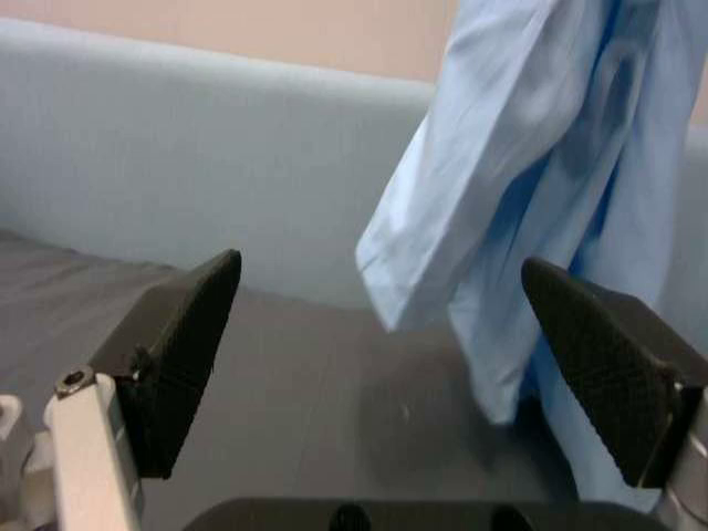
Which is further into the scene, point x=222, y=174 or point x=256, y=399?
point x=222, y=174
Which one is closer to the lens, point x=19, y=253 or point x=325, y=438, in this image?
point x=325, y=438
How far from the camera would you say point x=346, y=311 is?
29.2 inches
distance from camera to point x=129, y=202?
31.7 inches
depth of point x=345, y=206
29.7 inches
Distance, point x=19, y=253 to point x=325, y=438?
29.6 inches
